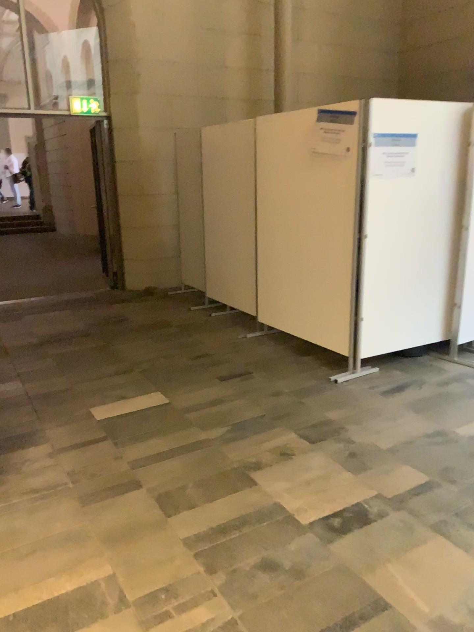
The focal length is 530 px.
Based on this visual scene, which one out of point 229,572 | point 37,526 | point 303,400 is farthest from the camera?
point 303,400

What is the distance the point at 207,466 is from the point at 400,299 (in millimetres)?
2041

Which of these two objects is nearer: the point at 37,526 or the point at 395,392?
the point at 37,526

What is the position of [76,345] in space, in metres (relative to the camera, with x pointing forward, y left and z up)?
(4.65, 1.41, -0.32)

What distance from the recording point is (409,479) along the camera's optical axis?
8.54ft

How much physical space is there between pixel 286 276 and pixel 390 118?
1.49m

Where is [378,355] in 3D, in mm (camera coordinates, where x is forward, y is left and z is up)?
(4078, -1100, -360)

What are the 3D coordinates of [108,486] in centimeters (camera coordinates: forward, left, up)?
(259, 63, -87)

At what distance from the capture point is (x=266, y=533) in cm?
224

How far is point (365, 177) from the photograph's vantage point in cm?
355

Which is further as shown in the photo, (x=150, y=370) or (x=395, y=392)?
(x=150, y=370)

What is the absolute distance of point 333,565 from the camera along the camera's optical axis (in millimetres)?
2055

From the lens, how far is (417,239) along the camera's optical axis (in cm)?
389

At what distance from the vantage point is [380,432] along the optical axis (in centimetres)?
307

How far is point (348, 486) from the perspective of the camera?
8.40 feet

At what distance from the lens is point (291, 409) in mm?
3383

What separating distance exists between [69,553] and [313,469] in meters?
1.23

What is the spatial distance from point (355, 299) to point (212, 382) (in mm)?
1195

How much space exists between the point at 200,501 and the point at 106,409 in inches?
46.3

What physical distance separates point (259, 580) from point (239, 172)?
12.3 ft

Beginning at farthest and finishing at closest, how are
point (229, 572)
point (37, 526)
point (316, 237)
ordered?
point (316, 237) → point (37, 526) → point (229, 572)

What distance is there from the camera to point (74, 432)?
3.13 meters
